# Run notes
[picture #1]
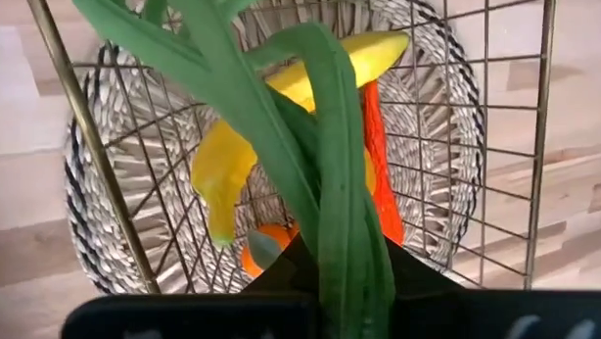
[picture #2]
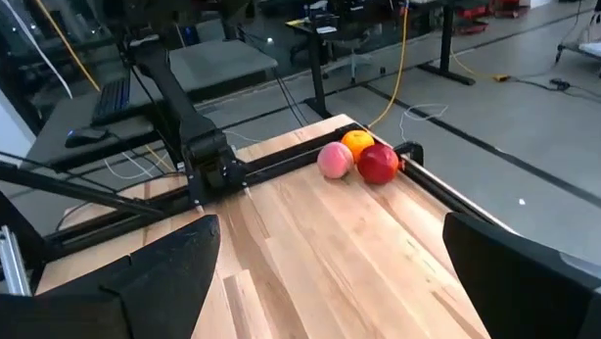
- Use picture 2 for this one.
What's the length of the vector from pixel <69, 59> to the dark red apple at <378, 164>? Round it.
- Just about 138 inches.
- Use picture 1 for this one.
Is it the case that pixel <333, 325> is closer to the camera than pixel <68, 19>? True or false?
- True
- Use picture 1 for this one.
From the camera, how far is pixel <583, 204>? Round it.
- Roughly 17 inches from the viewpoint.
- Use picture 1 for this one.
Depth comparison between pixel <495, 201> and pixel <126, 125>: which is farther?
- Pixel <495, 201> is further away.
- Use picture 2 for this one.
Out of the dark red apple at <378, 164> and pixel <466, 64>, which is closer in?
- Going with the dark red apple at <378, 164>.
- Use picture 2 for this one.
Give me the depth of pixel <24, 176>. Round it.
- I'd say 22 inches.
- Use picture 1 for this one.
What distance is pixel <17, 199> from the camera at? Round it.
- Its depth is about 9 inches.
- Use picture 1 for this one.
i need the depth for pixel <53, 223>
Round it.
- About 9 inches.
